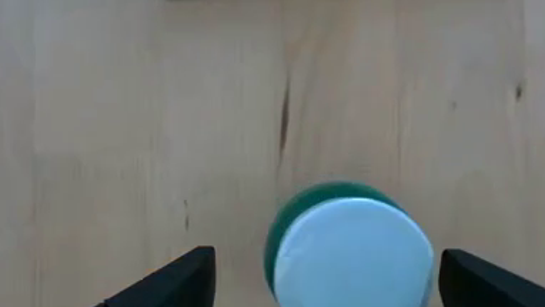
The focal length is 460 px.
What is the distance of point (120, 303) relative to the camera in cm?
7.3

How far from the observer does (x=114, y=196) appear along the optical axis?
177 millimetres

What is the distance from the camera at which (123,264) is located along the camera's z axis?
0.175 m

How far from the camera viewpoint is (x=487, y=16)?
174mm

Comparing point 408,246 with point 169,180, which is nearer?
point 408,246

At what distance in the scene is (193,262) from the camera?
0.308 feet

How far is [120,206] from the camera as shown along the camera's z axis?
0.177 metres

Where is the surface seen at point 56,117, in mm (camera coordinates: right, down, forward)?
(-83, -13, 181)

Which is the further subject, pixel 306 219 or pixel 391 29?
pixel 391 29

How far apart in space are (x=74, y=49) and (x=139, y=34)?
0.084 ft

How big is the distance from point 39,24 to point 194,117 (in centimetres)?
7.1

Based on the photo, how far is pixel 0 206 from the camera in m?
0.180

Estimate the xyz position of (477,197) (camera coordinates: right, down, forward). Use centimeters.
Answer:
(7.6, 1.7, 16.9)

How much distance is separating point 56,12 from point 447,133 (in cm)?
15.7

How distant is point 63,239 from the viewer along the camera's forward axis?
0.177 metres

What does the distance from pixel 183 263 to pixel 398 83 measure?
115mm

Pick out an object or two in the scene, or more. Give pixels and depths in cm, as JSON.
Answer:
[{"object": "upright green bottle", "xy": [350, 273], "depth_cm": 7.4}]
